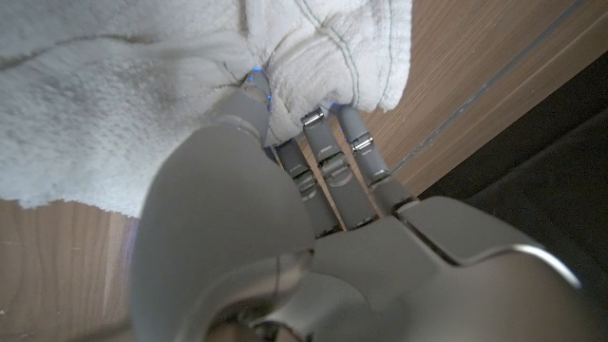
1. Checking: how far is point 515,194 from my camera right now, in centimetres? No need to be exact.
Roughly 43 centimetres.
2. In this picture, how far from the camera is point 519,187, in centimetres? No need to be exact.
Roughly 43 centimetres from the viewpoint.
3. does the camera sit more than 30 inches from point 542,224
No
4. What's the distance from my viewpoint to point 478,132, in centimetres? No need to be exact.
The depth is 36 centimetres.
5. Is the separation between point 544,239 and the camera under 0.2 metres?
No
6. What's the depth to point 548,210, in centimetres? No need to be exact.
Its depth is about 40 centimetres.
